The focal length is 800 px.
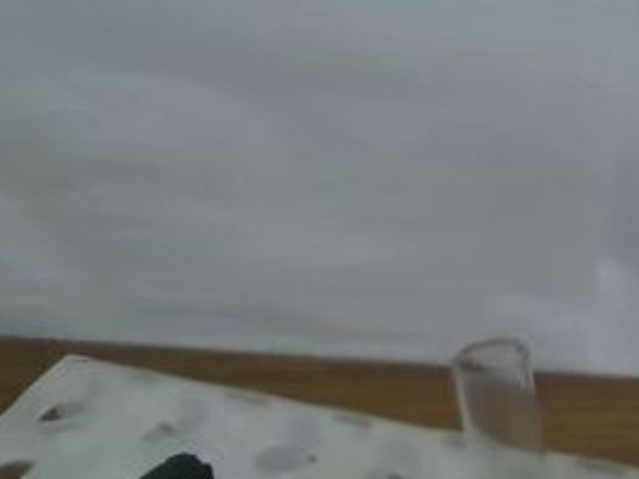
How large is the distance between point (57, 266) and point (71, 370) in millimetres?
48

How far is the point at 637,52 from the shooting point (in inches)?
10.40

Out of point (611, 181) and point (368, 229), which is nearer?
point (611, 181)

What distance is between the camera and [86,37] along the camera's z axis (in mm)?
325

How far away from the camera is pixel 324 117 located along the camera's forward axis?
1.021 feet

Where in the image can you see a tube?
[492, 395]

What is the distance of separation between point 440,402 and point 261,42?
16.2cm

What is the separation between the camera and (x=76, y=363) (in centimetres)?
39.3

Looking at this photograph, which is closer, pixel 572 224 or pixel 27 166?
pixel 572 224

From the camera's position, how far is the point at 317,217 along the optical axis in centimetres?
33.4

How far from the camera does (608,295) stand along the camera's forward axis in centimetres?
31.3

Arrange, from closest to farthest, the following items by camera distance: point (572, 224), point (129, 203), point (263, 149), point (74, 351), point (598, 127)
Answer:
point (598, 127)
point (572, 224)
point (263, 149)
point (129, 203)
point (74, 351)

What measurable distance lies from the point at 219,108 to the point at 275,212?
0.047 metres

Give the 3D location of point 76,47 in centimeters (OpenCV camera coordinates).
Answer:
(-9.0, -7.3, 32.8)

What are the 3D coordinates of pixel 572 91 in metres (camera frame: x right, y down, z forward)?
(0.091, -0.054, 0.277)

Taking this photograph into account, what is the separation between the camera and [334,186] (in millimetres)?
324

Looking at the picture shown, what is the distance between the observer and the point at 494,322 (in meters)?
0.333

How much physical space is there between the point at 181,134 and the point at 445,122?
0.107m
